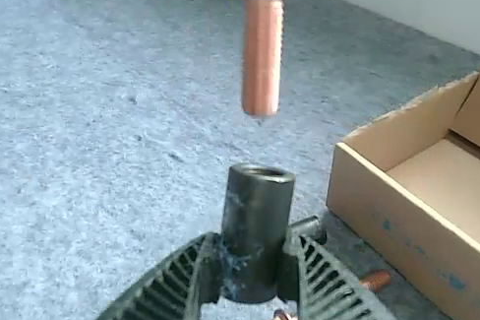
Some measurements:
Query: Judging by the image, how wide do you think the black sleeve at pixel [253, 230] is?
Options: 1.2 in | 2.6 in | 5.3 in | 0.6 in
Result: 0.6 in
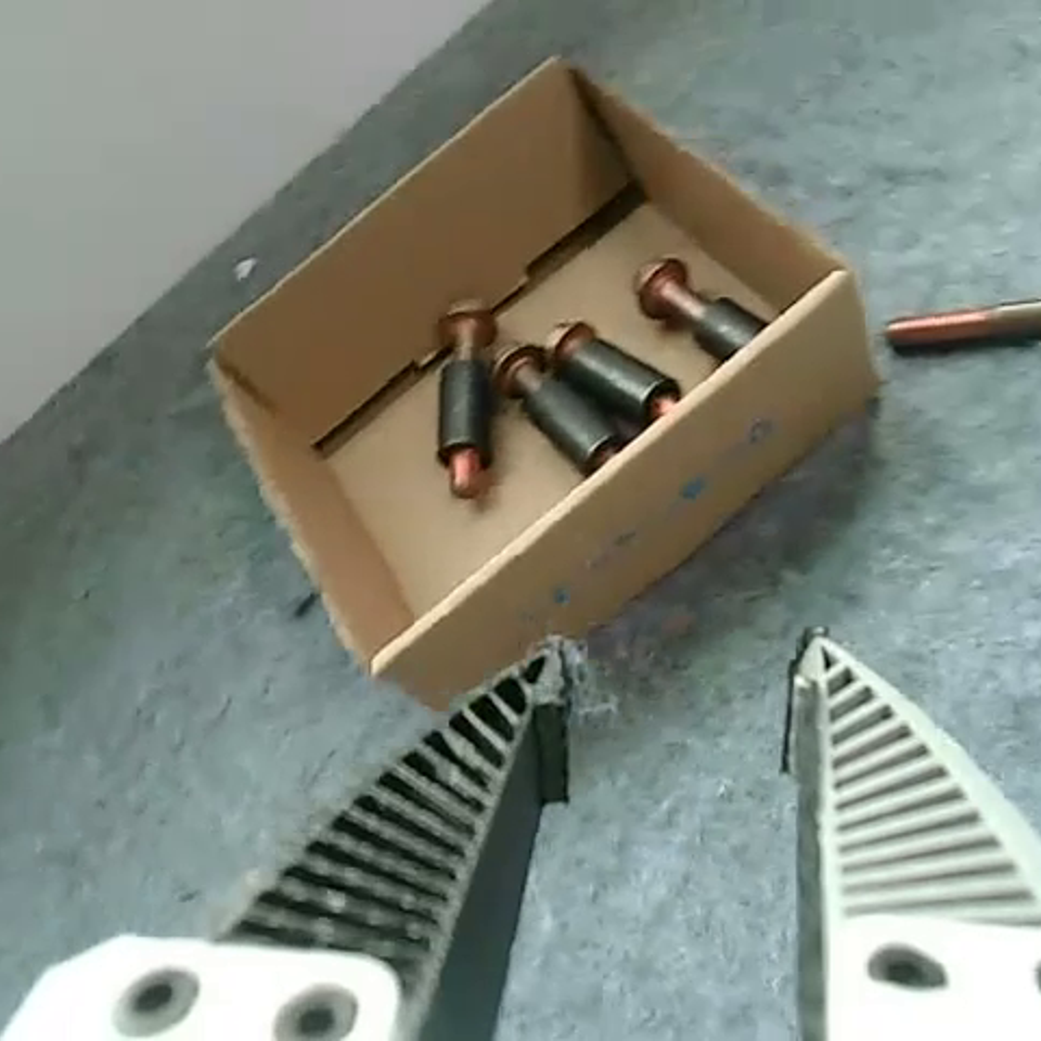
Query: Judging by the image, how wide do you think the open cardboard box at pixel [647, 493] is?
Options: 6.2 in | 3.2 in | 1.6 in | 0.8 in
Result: 6.2 in
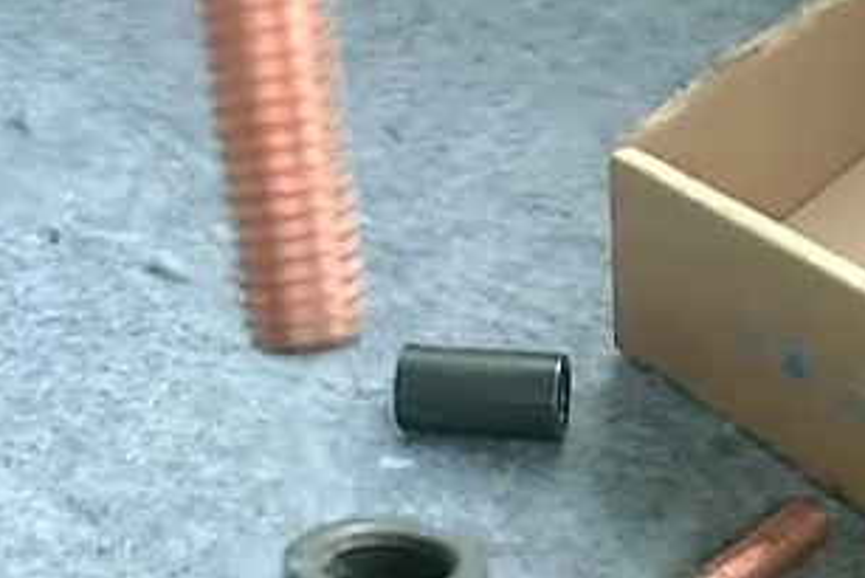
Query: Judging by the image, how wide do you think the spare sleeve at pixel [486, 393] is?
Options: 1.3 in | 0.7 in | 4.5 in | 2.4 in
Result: 0.7 in
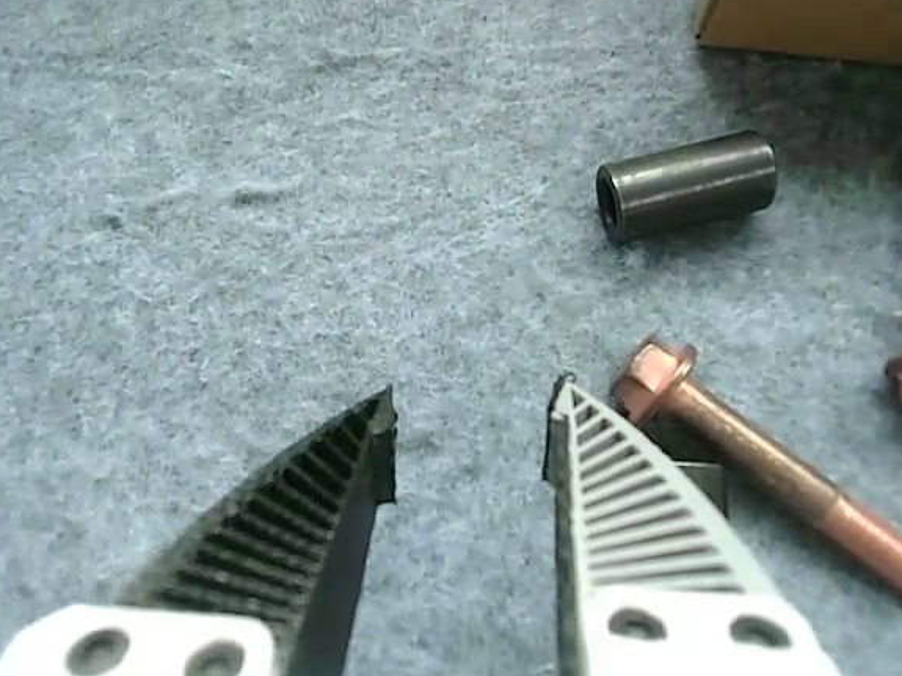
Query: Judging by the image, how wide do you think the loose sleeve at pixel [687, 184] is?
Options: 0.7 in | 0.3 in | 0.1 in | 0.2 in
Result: 0.7 in
